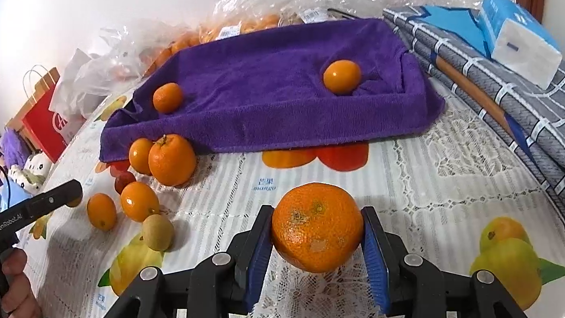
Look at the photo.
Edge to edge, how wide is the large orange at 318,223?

1.5 inches

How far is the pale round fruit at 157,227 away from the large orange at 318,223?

4.6 inches

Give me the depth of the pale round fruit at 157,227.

5.3 inches

